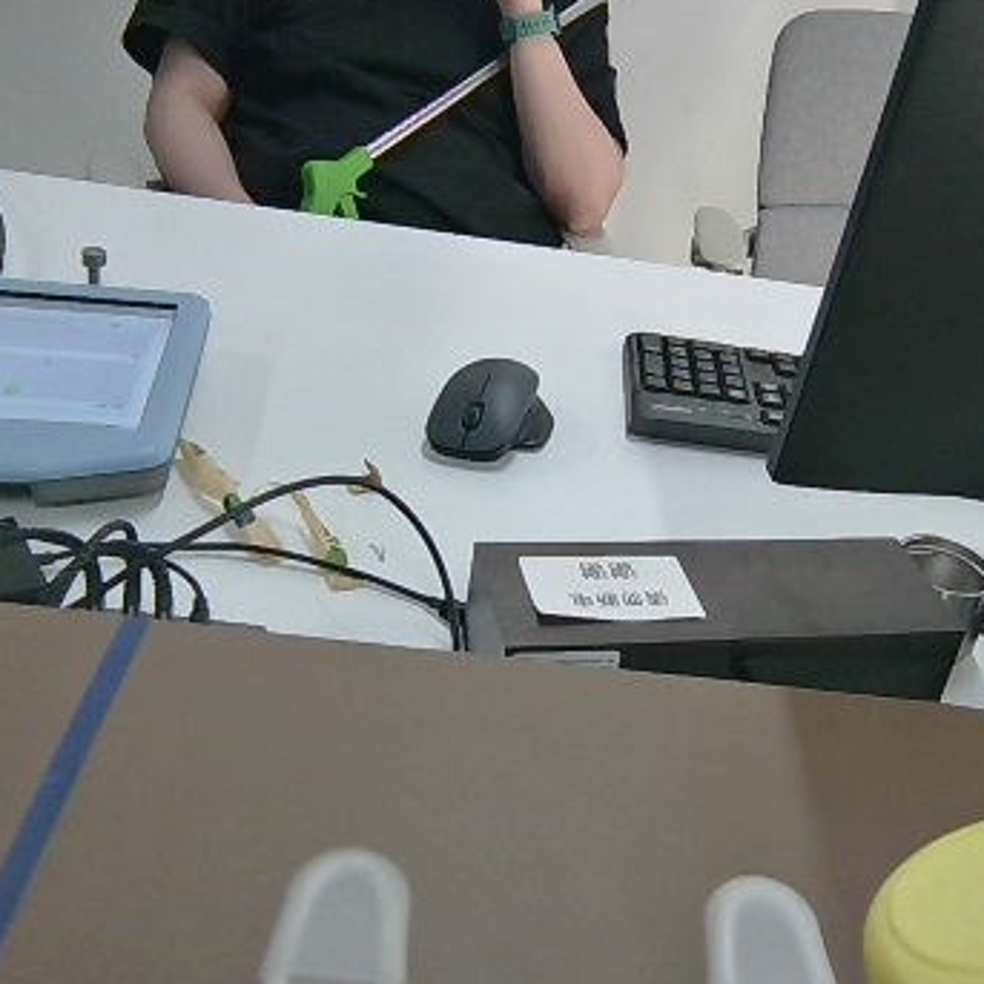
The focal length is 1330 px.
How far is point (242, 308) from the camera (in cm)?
94.6
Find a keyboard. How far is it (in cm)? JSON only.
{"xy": [689, 391], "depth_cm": 91.5}
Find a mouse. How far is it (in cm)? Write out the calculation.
Position in the image: (486, 414)
Edge pixels: (431, 410), (549, 410)
Span in the image = 549 - 431 = 118 px
Real span ~ 7.6 cm
Distance = focal length * real span / span in the image = 1330 * 7.6 / 118 = 85.7 cm
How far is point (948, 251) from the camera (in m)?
0.53
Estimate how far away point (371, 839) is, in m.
0.42
